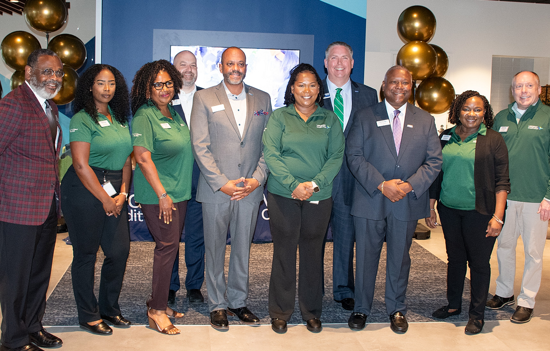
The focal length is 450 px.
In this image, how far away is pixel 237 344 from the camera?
9.38ft

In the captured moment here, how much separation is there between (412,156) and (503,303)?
5.15 feet

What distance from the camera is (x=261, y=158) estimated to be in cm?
313

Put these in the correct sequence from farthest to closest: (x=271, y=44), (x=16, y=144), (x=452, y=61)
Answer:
(x=452, y=61) > (x=271, y=44) > (x=16, y=144)

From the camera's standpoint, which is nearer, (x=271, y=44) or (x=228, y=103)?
(x=228, y=103)

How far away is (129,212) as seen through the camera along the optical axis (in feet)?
17.8

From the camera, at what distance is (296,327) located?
3.14 meters

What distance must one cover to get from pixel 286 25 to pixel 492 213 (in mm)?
3313

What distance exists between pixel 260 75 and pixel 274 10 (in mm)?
773

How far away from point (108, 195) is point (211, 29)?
3.06m

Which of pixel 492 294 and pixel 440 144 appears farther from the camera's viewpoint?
pixel 492 294

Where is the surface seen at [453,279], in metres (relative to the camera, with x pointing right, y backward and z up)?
(1.32, -3.31, -0.77)

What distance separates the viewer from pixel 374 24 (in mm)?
8570

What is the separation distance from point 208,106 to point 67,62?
10.5 ft

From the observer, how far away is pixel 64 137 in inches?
245

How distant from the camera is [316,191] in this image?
9.58 ft

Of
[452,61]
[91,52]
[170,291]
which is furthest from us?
[452,61]

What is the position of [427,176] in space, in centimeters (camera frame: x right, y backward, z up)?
(104, -304, -1)

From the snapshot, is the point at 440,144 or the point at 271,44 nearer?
the point at 440,144

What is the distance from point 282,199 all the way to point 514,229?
1913mm

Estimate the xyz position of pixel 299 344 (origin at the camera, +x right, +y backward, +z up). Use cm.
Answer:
(16, -288, -109)

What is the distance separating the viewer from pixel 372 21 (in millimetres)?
8562

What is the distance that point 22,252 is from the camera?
8.45 feet
